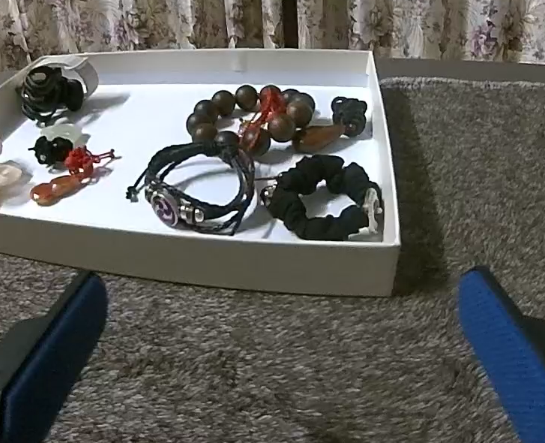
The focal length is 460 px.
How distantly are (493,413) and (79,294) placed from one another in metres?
0.154

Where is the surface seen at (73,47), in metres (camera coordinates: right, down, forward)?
(-0.763, -0.629, 1.544)

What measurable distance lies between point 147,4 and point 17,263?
1420mm

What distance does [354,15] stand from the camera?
136.6 centimetres

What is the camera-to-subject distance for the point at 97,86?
0.419m

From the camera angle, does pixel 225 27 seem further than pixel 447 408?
Yes

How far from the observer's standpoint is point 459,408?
161 millimetres

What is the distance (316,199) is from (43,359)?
0.208 meters

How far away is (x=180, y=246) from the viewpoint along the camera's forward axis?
20.4 cm

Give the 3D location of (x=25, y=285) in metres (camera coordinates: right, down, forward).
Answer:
(-0.130, 0.039, 0.220)

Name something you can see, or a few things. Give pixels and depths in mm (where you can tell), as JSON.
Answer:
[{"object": "white shallow tray", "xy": [145, 240], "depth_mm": 205}, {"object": "black scrunchie", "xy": [328, 199], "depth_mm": 268}, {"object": "black cord bracelet", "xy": [197, 191]}, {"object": "wooden bead bracelet", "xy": [261, 116]}]

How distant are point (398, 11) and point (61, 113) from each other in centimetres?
128.7

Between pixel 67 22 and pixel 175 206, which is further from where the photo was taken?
pixel 67 22

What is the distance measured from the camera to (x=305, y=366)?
0.608ft

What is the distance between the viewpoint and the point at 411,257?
0.231 metres

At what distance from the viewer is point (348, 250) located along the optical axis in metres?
0.192

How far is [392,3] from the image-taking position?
1.346 m

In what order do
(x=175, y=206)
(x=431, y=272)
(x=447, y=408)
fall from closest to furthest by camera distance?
(x=447, y=408), (x=431, y=272), (x=175, y=206)
